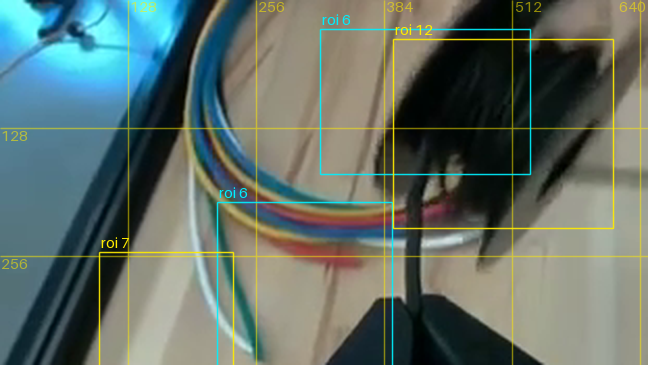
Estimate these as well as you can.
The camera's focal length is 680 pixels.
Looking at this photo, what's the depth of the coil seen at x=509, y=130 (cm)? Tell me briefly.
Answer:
Around 14.4 cm.
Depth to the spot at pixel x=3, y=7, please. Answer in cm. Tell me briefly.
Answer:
Approximately 306.3 cm.
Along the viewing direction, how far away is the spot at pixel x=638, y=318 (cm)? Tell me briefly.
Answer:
Roughly 25.7 cm.
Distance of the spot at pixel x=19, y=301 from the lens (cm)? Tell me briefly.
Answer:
It's about 175.5 cm away.
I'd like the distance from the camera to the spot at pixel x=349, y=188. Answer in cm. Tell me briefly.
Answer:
The camera is 36.4 cm from the spot at pixel x=349, y=188.
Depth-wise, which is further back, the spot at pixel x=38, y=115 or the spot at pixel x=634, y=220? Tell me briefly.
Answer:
The spot at pixel x=38, y=115 sits farther back.
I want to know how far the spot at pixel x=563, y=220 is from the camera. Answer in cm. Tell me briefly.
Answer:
Estimated at 29.7 cm.
